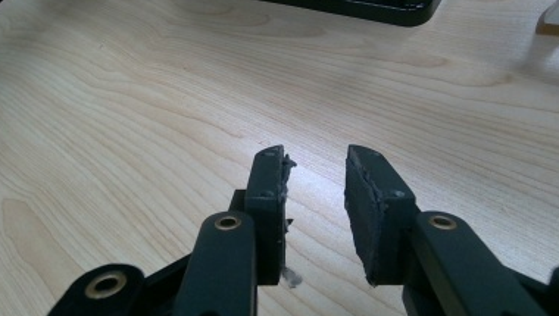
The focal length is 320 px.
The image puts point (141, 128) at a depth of 9 inches.
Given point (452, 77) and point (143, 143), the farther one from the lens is point (143, 143).
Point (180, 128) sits 9 inches from the camera.
